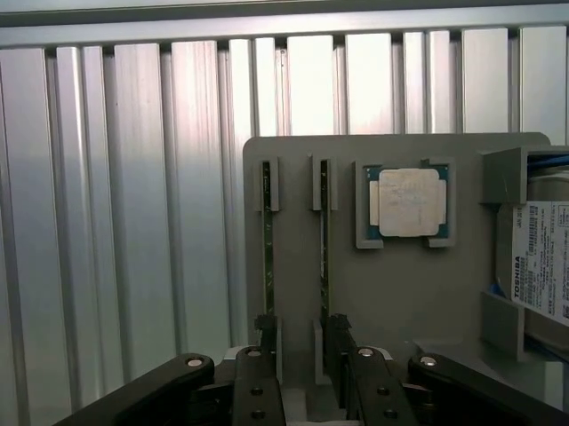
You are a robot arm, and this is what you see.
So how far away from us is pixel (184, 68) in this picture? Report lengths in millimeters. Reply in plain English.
The estimated depth of pixel (184, 68) from the camera is 240 mm.
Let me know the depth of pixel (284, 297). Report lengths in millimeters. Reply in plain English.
From where the picture was taken, pixel (284, 297) is about 238 mm away.
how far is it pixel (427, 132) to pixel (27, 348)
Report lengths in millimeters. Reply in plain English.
The Euclidean distance from pixel (427, 132) to pixel (27, 348) measures 326 mm.
